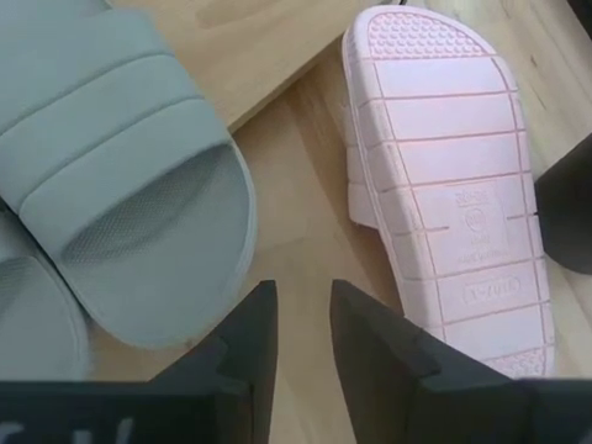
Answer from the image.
pixel (415, 59) distance from lens ... 9.7 inches
distance from camera to pixel (587, 359) ... 11.8 inches
pixel (212, 287) camera range ... 7.1 inches
larger camera distance pixel (384, 56) or pixel (248, 130) ... pixel (248, 130)
